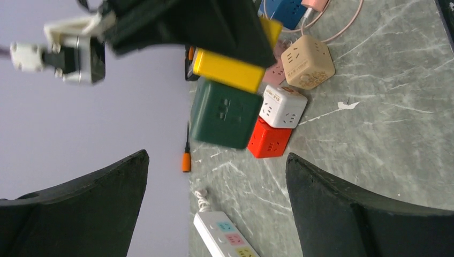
[request] In this photo, which way must the red cube at pixel (269, 141) travel vertically to reach the yellow cube socket: up or down?
[reply] Up.
[request] Does the red cube at pixel (269, 141) appear to the left of the jaws? (yes/no)
[reply] No.
[request] With respect to the camera, is the dark green cube adapter moved farther or closer when it's brought to the red cube at pixel (269, 141)?
[reply] Farther.
[request] With respect to the red cube at pixel (269, 141), where is the yellow cube socket in depth from the camera: closer or farther?
[reply] Closer.
